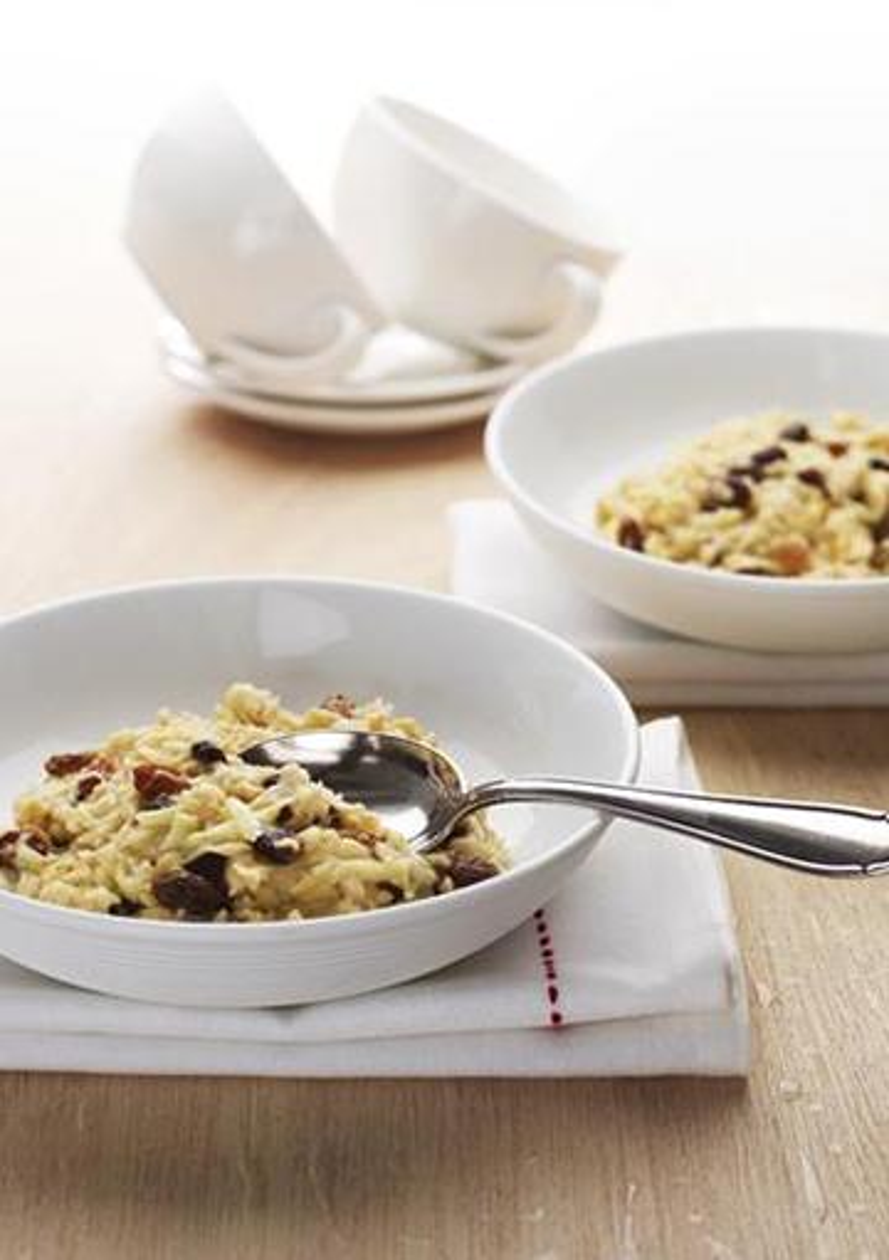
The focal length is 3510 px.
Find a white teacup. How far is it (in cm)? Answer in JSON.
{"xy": [243, 250], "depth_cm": 112.0}
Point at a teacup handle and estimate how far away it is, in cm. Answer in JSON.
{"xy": [302, 361], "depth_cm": 112.9}
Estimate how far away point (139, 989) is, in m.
0.78
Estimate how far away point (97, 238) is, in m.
1.35
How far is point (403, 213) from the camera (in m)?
1.15
